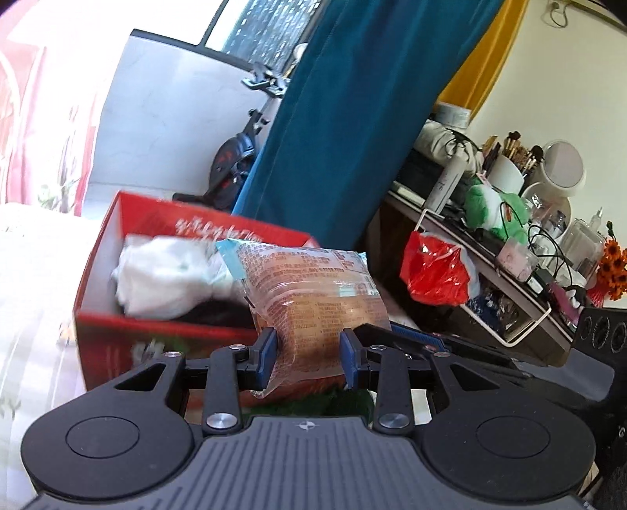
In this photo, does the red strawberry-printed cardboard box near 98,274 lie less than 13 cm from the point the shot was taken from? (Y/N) N
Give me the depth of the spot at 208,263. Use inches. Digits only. 14.1
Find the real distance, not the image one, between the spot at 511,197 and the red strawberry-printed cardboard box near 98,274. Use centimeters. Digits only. 87.7
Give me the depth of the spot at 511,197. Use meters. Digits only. 0.641
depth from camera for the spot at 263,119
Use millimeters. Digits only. 1522
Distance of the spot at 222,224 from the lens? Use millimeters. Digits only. 399
